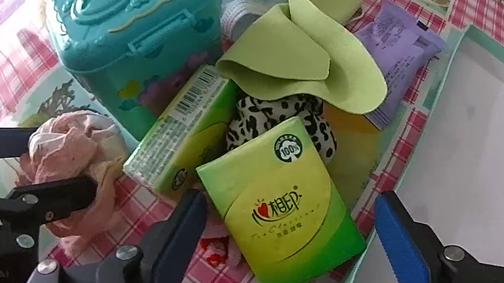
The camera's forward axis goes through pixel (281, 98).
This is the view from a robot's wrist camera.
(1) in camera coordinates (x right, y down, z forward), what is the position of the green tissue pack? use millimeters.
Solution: (-2, 34, 109)
